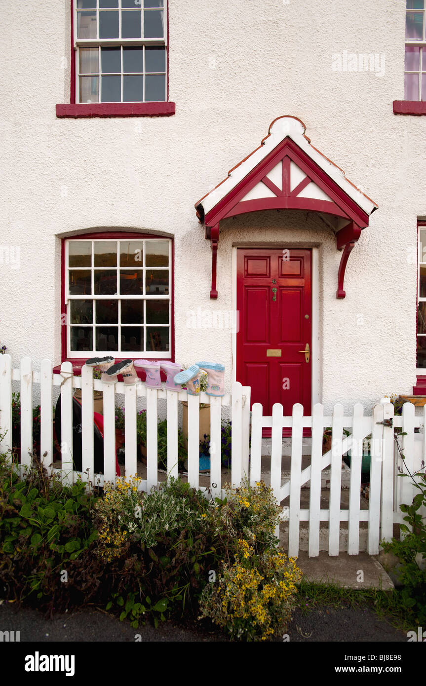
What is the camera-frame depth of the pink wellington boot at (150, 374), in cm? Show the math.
Opposite edges: (147, 360), (147, 387)
Real size across the view ≈ 21.3 cm
Apparent size = 387 − 360 = 27 px
Focal length ≈ 390 px
Depth = focal length × real size / apparent size = 390 × 21.3 / 27 = 307.7 cm
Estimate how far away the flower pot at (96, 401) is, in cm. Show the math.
Opposite edges: (73, 395), (103, 395)
Real size across the view ≈ 33.5 cm
Apparent size = 103 − 73 = 30 px
Depth = focal length × real size / apparent size = 390 × 33.5 / 30 = 435.5 cm
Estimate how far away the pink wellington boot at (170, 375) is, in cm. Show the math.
Opposite edges: (170, 361), (170, 390)
Real size across the view ≈ 23.0 cm
Apparent size = 390 − 361 = 29 px
Depth = focal length × real size / apparent size = 390 × 23.0 / 29 = 309.3 cm
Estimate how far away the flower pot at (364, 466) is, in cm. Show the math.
Opposite edges: (342, 459), (370, 459)
Real size across the view ≈ 30.3 cm
Apparent size = 370 − 342 = 28 px
Depth = focal length × real size / apparent size = 390 × 30.3 / 28 = 422.0 cm
